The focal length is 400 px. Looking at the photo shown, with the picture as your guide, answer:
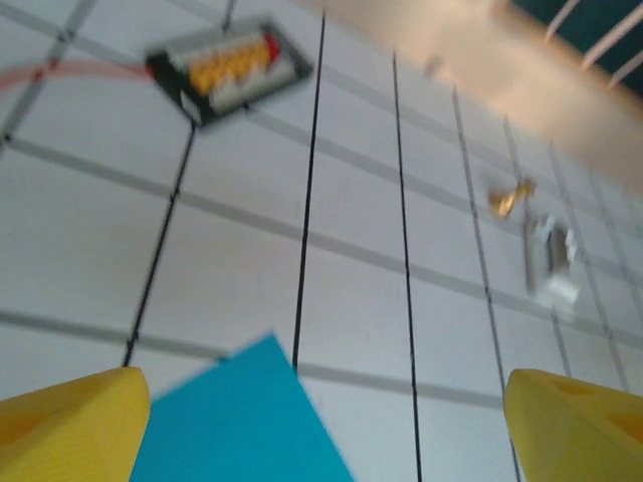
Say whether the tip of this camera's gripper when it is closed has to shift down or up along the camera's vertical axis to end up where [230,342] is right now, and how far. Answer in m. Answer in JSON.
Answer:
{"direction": "down", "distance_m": 0.028}

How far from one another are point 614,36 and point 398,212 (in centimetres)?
35.9

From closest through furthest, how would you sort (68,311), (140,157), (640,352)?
(68,311) < (140,157) < (640,352)

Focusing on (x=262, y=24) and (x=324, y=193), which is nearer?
(x=324, y=193)

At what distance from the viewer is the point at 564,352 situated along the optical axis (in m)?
0.41

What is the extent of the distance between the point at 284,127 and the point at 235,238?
124 mm

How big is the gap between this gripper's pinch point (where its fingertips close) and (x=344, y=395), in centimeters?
18.9

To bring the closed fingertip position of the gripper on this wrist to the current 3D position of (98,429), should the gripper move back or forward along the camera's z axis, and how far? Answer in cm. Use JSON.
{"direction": "back", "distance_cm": 2.0}

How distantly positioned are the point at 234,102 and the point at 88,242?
0.15m

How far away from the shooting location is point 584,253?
52.1 cm

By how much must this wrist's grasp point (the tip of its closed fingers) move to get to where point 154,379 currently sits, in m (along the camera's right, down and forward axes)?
(-0.093, 0.041, 0.125)

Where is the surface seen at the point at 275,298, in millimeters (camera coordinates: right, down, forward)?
(-30, 38, 275)

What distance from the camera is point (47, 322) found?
0.674 feet

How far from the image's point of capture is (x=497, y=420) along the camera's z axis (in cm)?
32.6

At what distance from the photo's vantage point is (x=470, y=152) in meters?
0.49

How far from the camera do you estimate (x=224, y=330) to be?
24.9 cm

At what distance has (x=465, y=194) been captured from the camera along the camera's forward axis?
0.44 metres

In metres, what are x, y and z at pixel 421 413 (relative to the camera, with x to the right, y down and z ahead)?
(0.075, 0.126, 0.293)

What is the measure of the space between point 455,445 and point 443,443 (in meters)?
0.01

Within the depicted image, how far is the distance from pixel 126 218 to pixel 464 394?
286 mm

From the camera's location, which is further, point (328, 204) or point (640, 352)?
point (640, 352)

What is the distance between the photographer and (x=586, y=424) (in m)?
0.07

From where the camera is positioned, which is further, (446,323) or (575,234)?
(575,234)

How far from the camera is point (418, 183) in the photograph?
40.9 cm

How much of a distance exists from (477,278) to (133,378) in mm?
362

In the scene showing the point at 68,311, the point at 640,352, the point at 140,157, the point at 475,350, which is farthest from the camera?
the point at 640,352

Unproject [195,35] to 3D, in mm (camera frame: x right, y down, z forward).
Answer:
(-108, -181, 343)
